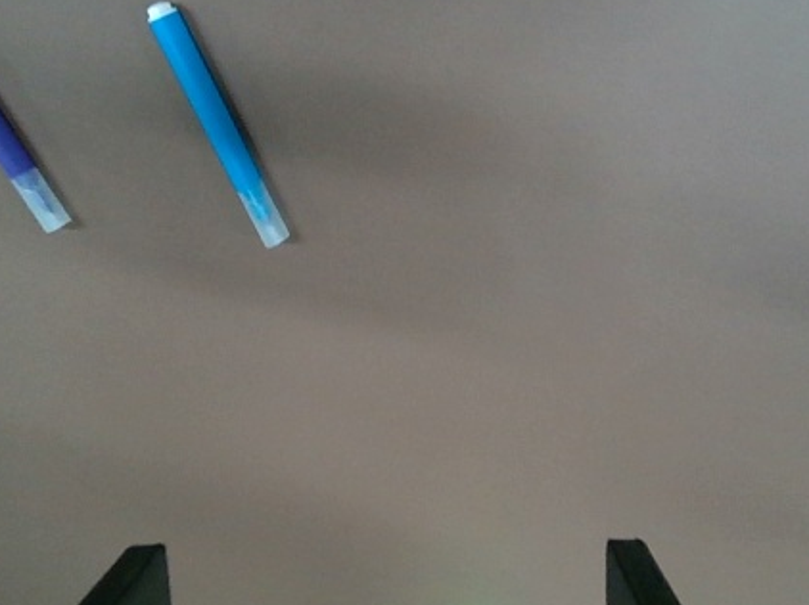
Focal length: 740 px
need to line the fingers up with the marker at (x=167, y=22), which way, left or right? left
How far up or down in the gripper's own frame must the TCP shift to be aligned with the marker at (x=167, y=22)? up by 6.4 inches
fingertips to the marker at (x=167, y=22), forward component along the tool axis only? 8.1 inches
